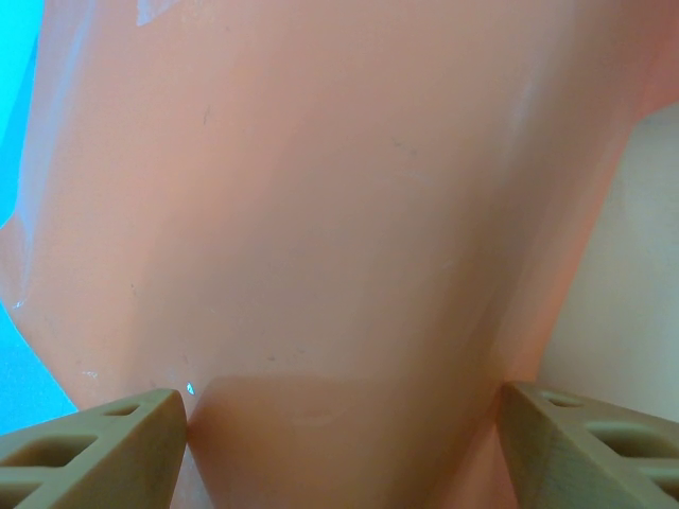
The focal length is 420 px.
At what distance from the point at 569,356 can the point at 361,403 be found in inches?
2.65

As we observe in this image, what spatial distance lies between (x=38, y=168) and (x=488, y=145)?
0.517ft

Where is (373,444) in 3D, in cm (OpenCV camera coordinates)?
(0.8, 3.8, 8.2)

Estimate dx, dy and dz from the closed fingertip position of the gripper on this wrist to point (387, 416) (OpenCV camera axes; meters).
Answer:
(0.010, -0.002, -0.012)

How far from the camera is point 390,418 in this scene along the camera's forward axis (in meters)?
0.08

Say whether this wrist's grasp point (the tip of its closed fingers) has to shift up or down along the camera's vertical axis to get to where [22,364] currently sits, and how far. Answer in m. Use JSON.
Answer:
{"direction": "down", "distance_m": 0.051}

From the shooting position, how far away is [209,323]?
0.317ft

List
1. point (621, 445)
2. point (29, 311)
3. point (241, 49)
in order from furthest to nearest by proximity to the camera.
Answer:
point (29, 311)
point (241, 49)
point (621, 445)

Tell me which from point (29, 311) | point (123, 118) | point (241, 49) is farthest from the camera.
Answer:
point (29, 311)

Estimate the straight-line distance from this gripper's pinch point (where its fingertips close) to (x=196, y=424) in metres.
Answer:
0.03

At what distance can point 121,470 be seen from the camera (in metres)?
0.07

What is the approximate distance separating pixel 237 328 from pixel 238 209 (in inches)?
1.06

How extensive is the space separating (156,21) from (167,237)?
6.5 centimetres

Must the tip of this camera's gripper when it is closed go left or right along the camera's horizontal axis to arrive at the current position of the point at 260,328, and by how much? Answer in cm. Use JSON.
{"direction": "left", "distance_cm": 1.7}

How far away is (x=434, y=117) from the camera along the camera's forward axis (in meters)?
0.08

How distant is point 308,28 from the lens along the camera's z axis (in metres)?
0.09

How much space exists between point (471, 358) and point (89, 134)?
0.438ft

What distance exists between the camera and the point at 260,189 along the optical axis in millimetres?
93

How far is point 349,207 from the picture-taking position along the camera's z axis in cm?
8.4

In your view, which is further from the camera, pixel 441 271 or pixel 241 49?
pixel 241 49

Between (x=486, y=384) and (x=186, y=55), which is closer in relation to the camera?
(x=486, y=384)

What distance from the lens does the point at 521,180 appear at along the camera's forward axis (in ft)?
0.26

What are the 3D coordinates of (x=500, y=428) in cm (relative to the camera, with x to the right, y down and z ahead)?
(3.7, 4.0, 9.3)

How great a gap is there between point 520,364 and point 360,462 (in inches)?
1.82

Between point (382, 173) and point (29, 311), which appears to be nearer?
point (382, 173)

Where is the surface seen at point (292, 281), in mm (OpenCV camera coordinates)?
(-9, 6, 87)

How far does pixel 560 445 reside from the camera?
69 mm
